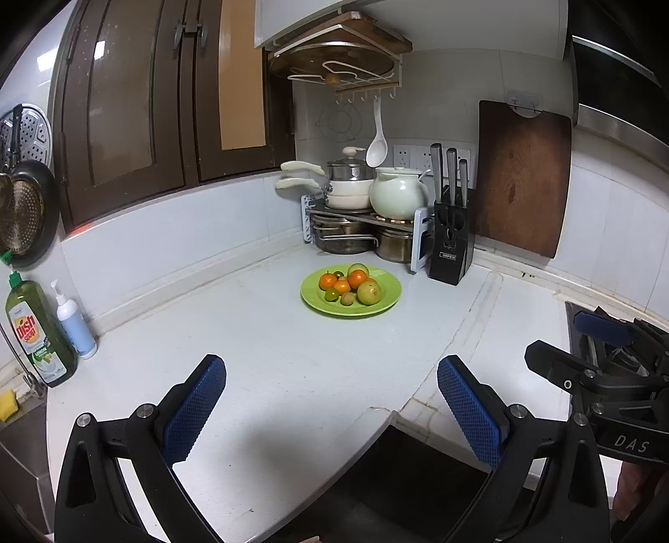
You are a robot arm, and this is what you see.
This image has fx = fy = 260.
Which sits further from the lens, the spot at pixel <333, 414> or the spot at pixel <173, 408>? Reply in plain English. -> Comparing how far the spot at pixel <173, 408> and the spot at pixel <333, 414> are from the camera, the farther is the spot at pixel <333, 414>.
which is nearer, the spot at pixel <446, 447> or the spot at pixel <426, 202>
Reply in plain English. -> Of the spot at pixel <446, 447> and the spot at pixel <426, 202>, the lower depth value goes to the spot at pixel <446, 447>.
Range to the spot at pixel <534, 405>? Reply in plain English. -> The camera is separated from the spot at pixel <534, 405> by 262 mm.
How far away from the viewer does the spot at pixel <379, 445> sit? Reply in plain English. -> The spot at pixel <379, 445> sits 298 mm from the camera.
Work out how far the spot at pixel <202, 251> is from the camera's viewpoint. Reply in plain English. -> The spot at pixel <202, 251> appears at a camera distance of 624 mm.
